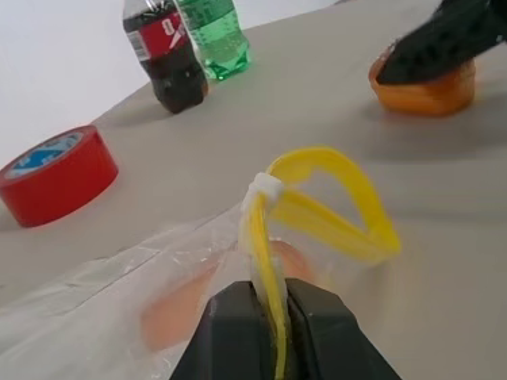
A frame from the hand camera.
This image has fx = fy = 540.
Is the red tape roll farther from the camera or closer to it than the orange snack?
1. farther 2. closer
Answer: 1
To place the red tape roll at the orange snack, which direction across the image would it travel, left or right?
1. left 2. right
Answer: 2
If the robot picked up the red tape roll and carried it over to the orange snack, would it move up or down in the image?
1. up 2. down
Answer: 1
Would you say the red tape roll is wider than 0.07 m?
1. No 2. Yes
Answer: 2
